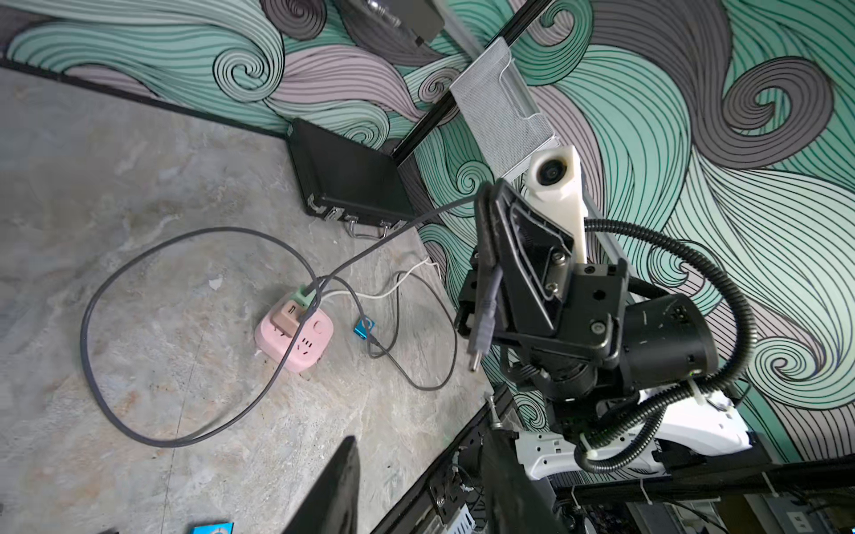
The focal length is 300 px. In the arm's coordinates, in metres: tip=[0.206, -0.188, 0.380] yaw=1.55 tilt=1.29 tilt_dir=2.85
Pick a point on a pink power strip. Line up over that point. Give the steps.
Pink power strip: at (271, 340)
Spot straight below the gripper: (174, 517)
Offset right in the image ≈ 0.029 m
Offset up in the image ≈ 0.190 m
Image right, in the arm's axes = (cos(yaw), sin(yaw)) = (cos(1.55), sin(1.55)) = (0.021, 1.000)
Image up, in the arm's axes = (-sin(yaw), cos(yaw)) = (-1.000, 0.021)
Move = offset right × image right + offset up × image up = 0.029 × (0.021, 1.000) + 0.190 × (-1.000, 0.021) = (-0.189, 0.033) m
Target = tip + move = (0.206, -0.188) + (-0.189, 0.033) = (0.017, -0.155) m
Distance to move = √((-0.189)² + 0.033²) = 0.192 m
Already lined up (within 0.02 m)? 0.192 ≥ 0.02, so no
